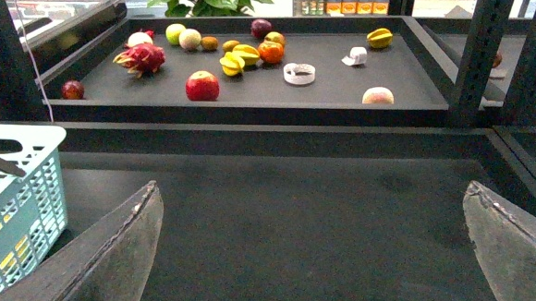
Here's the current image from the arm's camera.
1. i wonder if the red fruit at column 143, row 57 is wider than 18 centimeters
No
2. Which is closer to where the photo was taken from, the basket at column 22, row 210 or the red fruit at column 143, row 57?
the basket
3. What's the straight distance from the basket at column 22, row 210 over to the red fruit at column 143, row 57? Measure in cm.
~71.4 centimeters
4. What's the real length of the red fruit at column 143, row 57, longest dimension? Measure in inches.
It measures roughly 5.3 inches.
